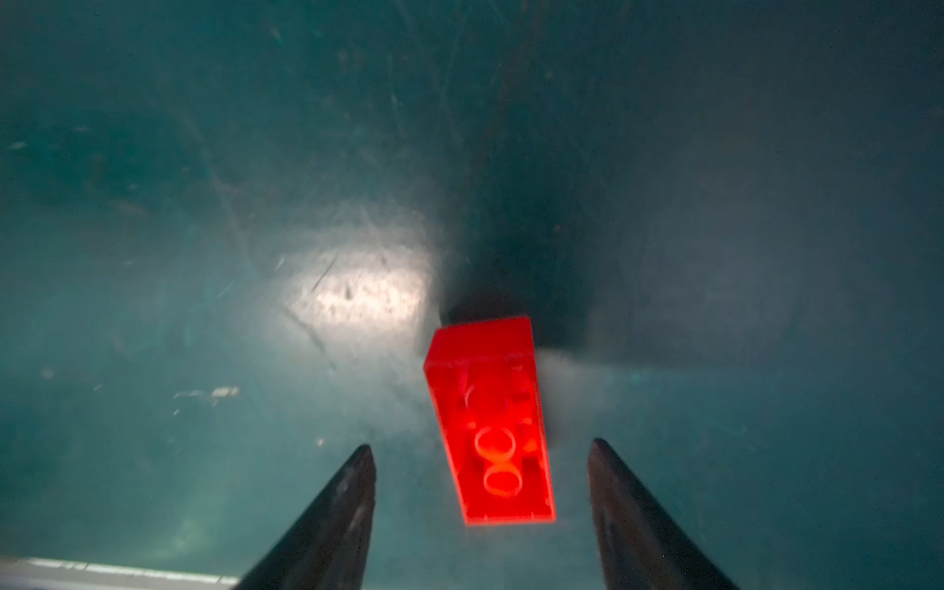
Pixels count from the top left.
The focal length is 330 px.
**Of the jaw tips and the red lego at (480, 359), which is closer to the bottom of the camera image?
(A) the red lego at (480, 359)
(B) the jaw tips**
(B)

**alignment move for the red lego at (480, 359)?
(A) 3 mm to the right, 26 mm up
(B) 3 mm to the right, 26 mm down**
(A)

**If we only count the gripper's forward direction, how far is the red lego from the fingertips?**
10 mm

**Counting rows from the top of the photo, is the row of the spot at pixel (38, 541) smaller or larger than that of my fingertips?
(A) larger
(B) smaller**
(A)

